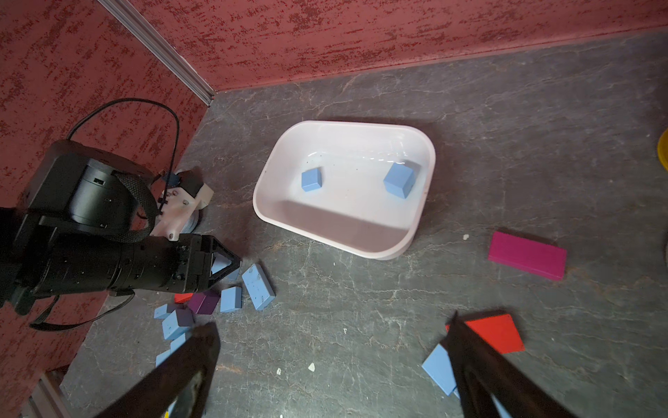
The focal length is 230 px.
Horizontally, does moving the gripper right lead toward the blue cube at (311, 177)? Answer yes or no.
no
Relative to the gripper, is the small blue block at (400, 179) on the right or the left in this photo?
right
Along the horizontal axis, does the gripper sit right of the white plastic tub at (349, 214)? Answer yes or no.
no
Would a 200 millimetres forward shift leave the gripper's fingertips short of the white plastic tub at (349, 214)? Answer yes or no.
yes
